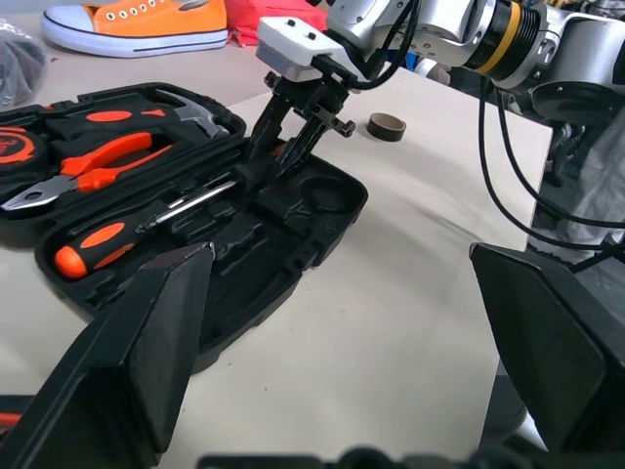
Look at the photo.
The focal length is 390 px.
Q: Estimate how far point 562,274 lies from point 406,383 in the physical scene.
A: 18.5 cm.
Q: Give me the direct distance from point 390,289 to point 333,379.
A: 9.2 cm.
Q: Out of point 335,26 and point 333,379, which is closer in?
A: Point 333,379.
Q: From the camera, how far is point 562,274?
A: 7.5 cm.
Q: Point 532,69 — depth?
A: 30.1 cm.
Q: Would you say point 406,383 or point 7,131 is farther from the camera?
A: Point 7,131.
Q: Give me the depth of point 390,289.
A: 29.5 cm.
